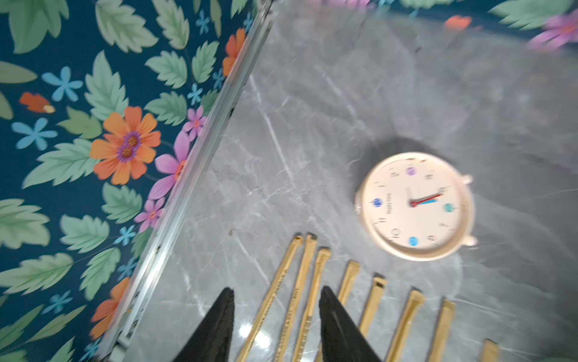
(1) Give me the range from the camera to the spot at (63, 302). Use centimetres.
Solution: 27.4
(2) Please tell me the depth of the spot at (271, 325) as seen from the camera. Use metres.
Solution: 0.277
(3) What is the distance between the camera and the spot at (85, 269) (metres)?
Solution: 0.286
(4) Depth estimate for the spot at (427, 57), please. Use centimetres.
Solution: 32.1
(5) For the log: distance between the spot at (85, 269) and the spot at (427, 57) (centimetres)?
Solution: 59.4
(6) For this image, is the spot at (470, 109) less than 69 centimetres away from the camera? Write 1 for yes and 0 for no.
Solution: 1
